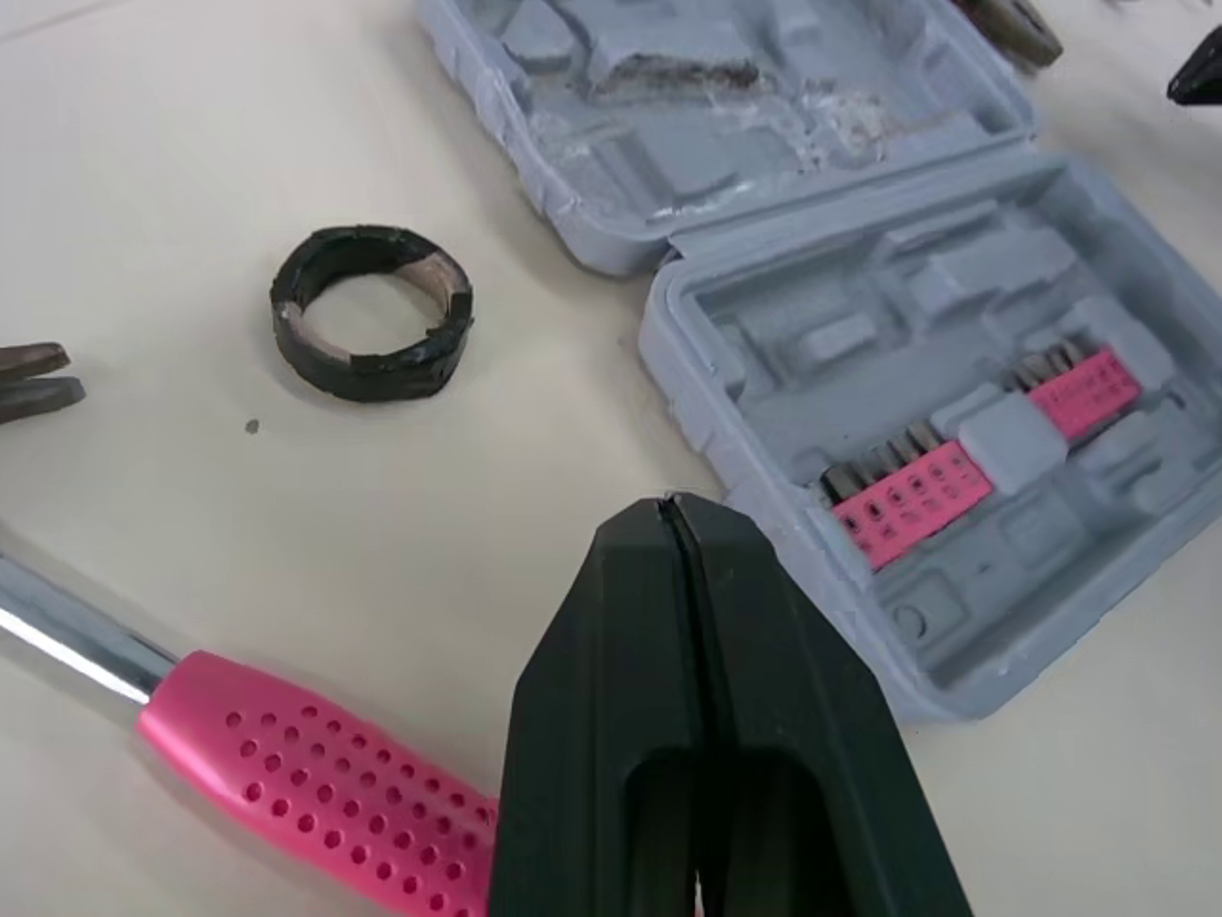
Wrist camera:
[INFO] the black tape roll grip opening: 0.043 metres.
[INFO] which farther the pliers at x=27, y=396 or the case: The case.
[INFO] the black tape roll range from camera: 0.165 metres.
